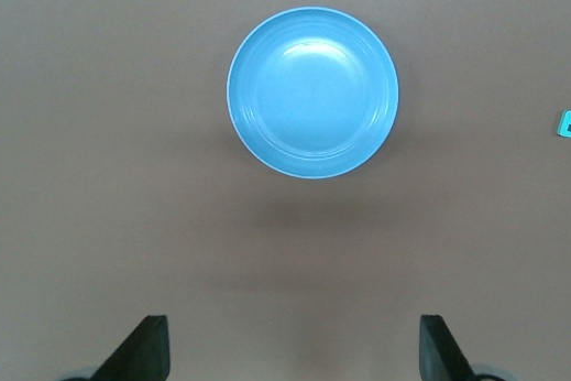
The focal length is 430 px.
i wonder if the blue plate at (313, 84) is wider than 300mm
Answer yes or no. no
